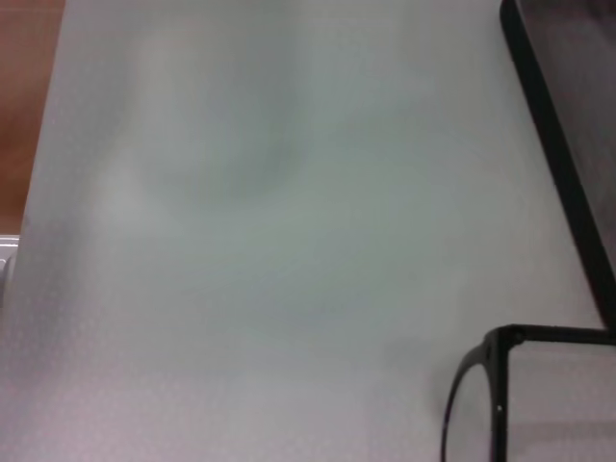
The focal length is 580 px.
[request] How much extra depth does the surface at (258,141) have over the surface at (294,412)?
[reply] approx. 3.5 cm
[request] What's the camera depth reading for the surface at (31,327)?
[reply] approx. 20.8 cm
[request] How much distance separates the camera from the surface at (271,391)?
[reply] approx. 20.7 cm
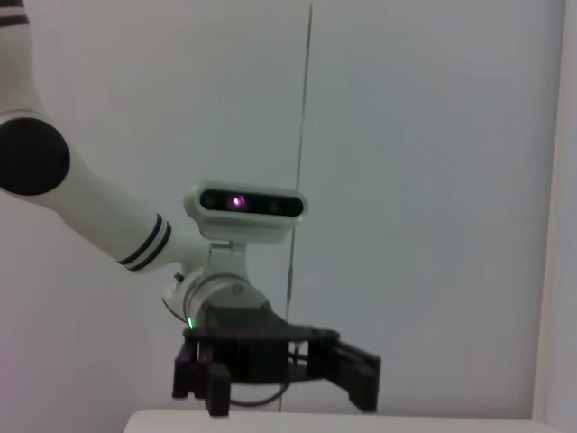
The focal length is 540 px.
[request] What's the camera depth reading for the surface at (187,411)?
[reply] approx. 72.8 cm
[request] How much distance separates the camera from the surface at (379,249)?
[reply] approx. 78.4 cm
